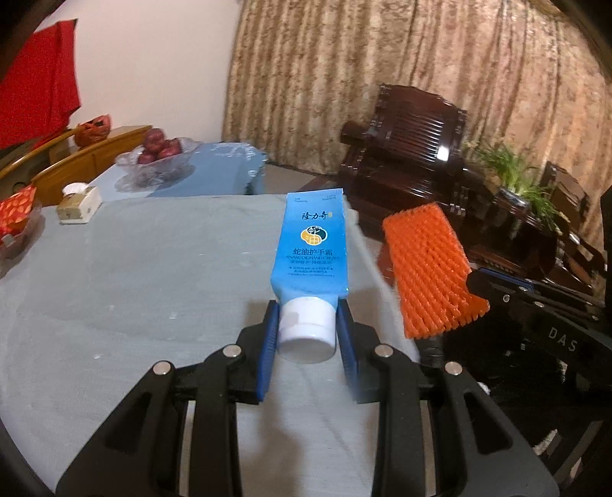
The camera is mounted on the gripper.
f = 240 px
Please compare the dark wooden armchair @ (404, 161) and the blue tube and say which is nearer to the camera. The blue tube
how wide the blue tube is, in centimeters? Approx. 4.3 centimetres
